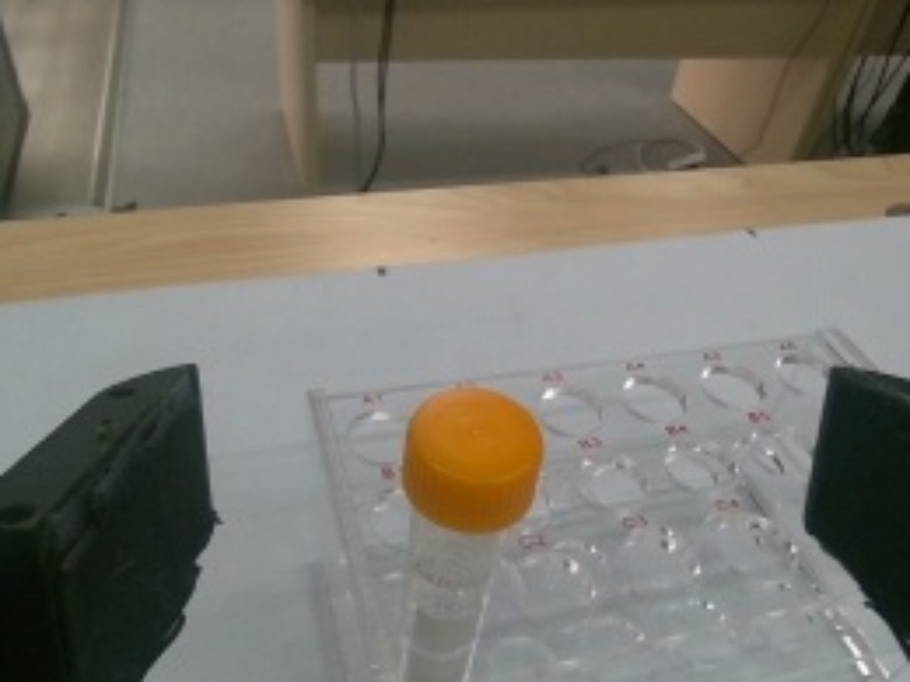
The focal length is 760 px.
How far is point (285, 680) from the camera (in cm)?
20.8
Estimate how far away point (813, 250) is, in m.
0.391
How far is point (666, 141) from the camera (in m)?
2.074
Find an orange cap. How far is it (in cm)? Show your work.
Pixel: (474, 438)
Endpoints: (472, 389), (472, 533)
Size in pixels = 533 - 389 = 144 px
Physical size ≈ 2.2 cm
Depth = focal length * physical size / size in pixels = 760 * 2.2 / 144 = 11.6 cm
